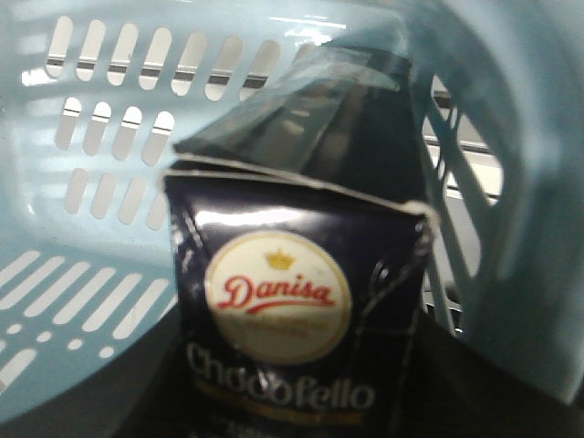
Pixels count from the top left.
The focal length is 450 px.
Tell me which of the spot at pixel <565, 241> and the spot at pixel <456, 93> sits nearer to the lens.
spot at pixel <565, 241>
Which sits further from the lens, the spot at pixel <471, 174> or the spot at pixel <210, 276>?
spot at pixel <471, 174>
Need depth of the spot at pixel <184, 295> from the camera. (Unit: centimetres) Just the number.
7.8
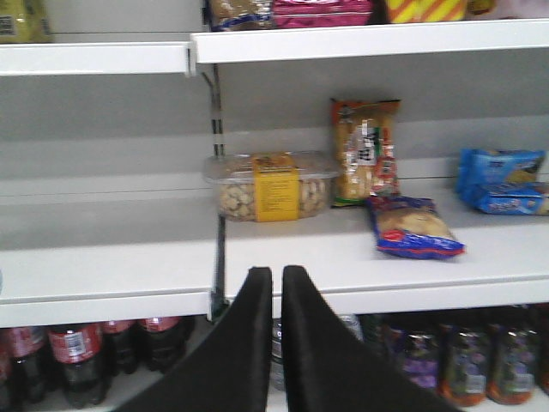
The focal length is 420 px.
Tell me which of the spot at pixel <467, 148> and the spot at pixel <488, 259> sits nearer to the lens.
spot at pixel <488, 259>
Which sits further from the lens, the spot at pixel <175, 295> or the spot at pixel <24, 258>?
spot at pixel <24, 258>
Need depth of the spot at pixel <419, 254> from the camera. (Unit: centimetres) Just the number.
59.2
